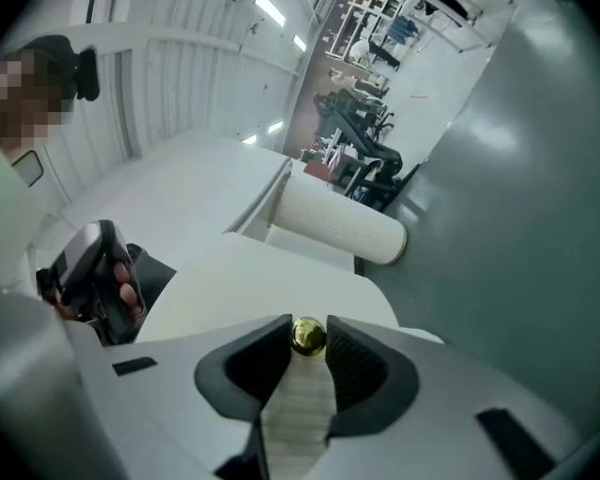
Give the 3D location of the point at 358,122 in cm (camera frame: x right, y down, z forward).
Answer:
(85.9, -179.7, 199.7)

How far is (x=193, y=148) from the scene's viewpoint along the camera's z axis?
4.867 ft

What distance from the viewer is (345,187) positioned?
5.193 feet

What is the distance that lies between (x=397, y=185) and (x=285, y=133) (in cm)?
486.4

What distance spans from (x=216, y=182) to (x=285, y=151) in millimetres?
4494

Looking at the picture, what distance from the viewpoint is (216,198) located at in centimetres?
112.8

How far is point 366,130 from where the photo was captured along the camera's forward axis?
211.5cm

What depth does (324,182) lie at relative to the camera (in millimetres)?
1763

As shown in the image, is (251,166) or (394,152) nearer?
(394,152)

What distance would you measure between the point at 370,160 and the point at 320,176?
1.979ft

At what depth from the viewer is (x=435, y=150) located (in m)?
0.66

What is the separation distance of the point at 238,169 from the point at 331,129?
256.9 centimetres

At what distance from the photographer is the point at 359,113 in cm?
192.5

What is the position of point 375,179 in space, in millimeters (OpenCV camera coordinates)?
(536, -440, 1034)

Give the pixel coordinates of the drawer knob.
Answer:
(309, 338)

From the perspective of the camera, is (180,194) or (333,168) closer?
(180,194)

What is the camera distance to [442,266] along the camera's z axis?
1.563 feet

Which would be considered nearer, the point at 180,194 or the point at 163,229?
the point at 163,229
